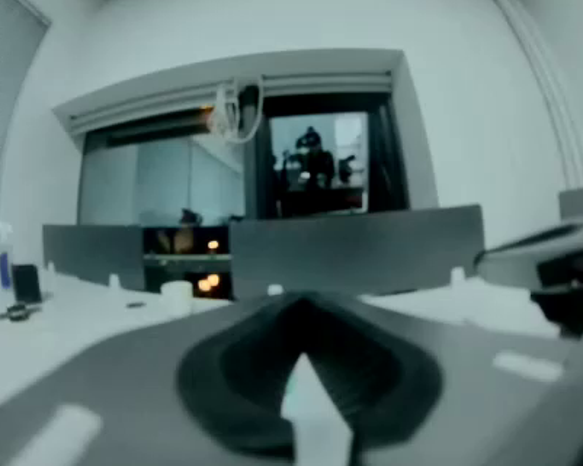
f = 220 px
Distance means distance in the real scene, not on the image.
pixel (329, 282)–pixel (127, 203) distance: 57.4 inches.
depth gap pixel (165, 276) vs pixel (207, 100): 14.0 inches.
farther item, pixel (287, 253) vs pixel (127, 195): Pixel (127, 195).
